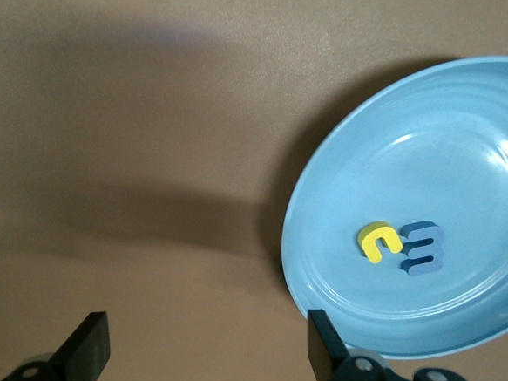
If this photo were rotated 90 degrees counterclockwise, would the blue letter at <421, 248> end up nearer the top or bottom? top
Taking the gripper as zero, is the blue letter at <421, 248>'s sideways error toward the camera's right or left? right
